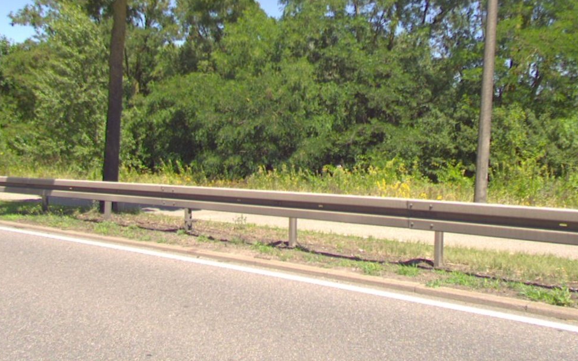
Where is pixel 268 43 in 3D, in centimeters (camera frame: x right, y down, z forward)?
(-80, -505, 2226)

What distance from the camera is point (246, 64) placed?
2249 cm

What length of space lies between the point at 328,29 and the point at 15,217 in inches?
536

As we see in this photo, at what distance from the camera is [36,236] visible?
927 centimetres

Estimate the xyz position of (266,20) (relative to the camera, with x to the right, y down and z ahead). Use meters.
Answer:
(-0.96, -6.66, 25.04)

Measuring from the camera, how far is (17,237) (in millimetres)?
9224

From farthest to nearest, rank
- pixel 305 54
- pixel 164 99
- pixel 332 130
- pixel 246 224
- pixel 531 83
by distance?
pixel 164 99 → pixel 305 54 → pixel 332 130 → pixel 531 83 → pixel 246 224

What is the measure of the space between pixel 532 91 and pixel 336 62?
22.0ft

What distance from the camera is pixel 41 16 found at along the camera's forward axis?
2913 cm

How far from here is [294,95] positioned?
64.1ft

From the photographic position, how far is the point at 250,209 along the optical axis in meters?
7.61

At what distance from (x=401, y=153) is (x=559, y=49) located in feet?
18.9

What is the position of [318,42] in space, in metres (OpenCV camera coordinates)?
(1.07, -4.95, 21.73)

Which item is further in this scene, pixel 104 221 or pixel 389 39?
pixel 389 39

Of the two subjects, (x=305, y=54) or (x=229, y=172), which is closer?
(x=229, y=172)

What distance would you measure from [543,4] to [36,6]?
23.1 meters

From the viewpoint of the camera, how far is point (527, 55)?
17278 millimetres

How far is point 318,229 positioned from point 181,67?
83.8ft

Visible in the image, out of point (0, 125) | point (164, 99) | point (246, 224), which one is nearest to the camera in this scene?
point (246, 224)

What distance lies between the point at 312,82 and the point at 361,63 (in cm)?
210

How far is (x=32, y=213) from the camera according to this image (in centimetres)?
1151

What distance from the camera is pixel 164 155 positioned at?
27.7 metres

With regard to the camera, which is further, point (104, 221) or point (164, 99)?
point (164, 99)
